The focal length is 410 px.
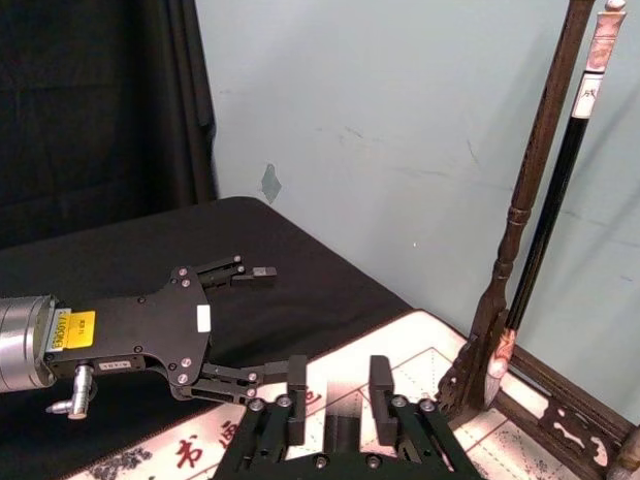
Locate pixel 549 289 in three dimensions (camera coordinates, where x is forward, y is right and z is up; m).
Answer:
(0.359, 0.204, -0.044)

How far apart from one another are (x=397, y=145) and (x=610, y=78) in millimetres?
215

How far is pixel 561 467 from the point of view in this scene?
31.8cm

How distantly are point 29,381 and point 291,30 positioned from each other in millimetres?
517

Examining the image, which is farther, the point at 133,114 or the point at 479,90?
the point at 133,114

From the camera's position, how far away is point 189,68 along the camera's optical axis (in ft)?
2.60

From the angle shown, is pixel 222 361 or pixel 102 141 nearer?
pixel 222 361

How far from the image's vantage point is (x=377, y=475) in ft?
0.34

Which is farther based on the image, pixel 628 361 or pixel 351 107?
pixel 351 107

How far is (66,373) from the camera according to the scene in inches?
9.63

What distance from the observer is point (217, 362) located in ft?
1.34

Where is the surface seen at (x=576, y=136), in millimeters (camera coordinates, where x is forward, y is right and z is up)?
(198, 126, 51)

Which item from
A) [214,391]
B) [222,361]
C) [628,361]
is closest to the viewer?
[214,391]

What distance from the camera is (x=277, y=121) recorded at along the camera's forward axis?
660 millimetres

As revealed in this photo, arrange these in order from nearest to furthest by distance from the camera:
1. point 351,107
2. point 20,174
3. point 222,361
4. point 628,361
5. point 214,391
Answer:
point 214,391
point 628,361
point 222,361
point 351,107
point 20,174

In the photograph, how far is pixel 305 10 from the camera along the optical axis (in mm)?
531

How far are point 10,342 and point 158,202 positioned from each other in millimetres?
744

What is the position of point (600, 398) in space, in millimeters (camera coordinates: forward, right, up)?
(349, 243, -138)

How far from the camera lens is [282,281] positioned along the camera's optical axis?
537mm

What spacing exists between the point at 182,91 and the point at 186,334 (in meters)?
0.67

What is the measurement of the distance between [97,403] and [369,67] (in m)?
0.44

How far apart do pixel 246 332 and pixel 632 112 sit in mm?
392

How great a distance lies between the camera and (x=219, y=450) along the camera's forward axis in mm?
327
